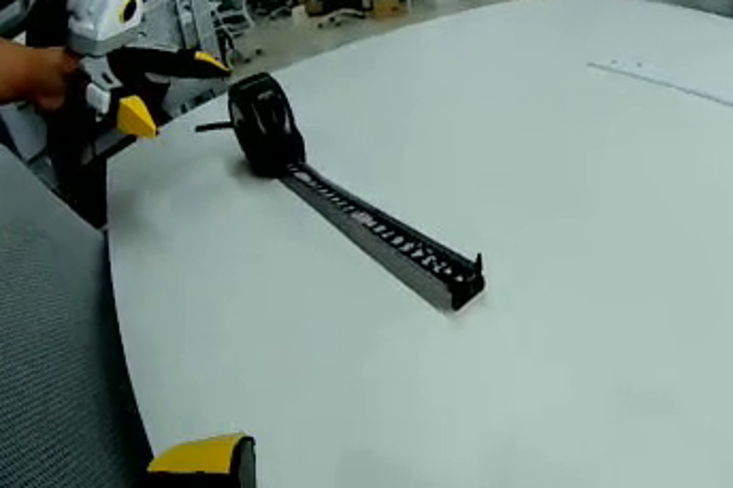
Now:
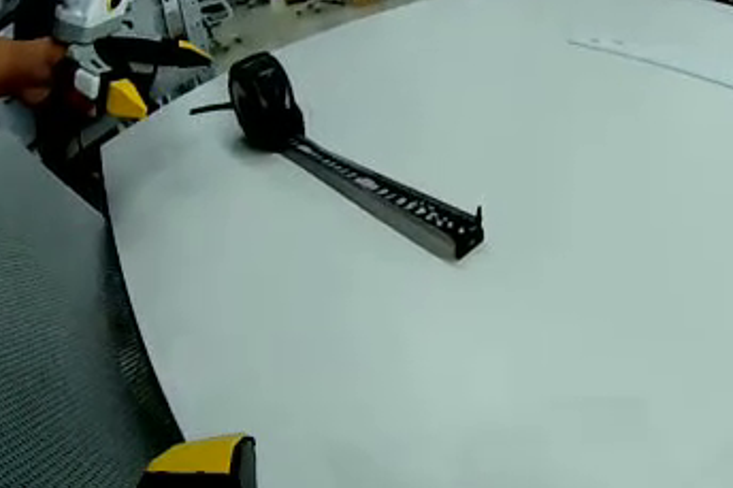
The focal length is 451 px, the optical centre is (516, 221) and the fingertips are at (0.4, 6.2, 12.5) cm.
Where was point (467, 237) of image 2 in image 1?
[465, 286]
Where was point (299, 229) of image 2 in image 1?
[292, 265]
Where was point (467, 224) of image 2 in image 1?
[466, 272]
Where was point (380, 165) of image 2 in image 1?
[378, 199]
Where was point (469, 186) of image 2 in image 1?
[472, 225]
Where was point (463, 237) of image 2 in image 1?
[461, 286]
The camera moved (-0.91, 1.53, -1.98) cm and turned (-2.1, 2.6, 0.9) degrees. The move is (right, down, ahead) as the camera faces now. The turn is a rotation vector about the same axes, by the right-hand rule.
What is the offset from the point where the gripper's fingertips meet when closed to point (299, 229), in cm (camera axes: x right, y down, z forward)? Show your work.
Same point in image 1: (292, 265)
Lens distortion: large, but it has little effect on this depth
Corrected for the turn = (292, 265) rotated by (2.1, -2.6, -0.9) degrees = (267, 253)
Parallax in x = 267 − 299 = -32 px
Pixels from centre = 267 − 516 = -249 px
Depth = (focal length × move right − pixels from centre × move ahead) / parallax = (451 × (-0.91) − (-249) × (-1.98)) / (-32) = (-410.41 − 493.02) / (-32) = -903.43 / (-32) = 28.2 cm
Right of the camera ≈ -14.8 cm
Down from the camera ≈ 0.5 cm
Offset = (right, down, depth) − fingertips = (-14.8, 0.5, 28.2) − (0.4, 6.2, 12.5) = (-15.2, -5.7, 15.7) cm
Between the fingers? no
